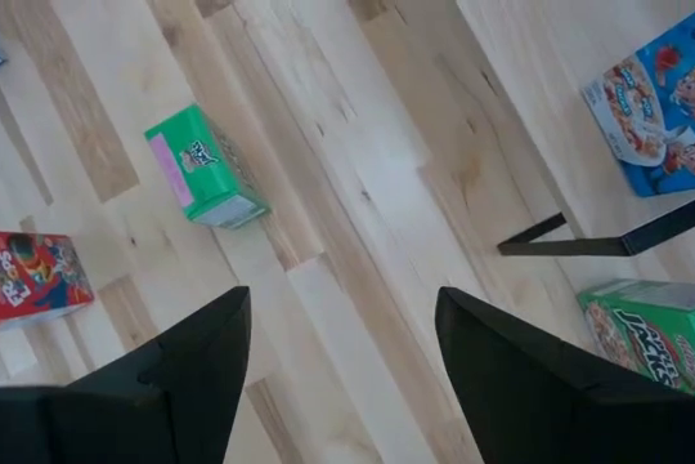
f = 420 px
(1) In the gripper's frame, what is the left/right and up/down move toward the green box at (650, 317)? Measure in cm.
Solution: right by 23.6, down by 10.3
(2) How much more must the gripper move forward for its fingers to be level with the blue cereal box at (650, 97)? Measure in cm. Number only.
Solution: 11.6
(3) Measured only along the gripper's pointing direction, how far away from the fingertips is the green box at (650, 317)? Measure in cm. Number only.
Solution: 15.9
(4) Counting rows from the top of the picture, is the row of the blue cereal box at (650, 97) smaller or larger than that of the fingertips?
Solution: smaller
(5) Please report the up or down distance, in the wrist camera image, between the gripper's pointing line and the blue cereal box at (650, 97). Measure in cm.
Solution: up by 4.8
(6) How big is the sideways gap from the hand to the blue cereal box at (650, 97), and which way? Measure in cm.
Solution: right by 15.8
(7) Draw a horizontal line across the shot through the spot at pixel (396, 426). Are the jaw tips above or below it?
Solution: above
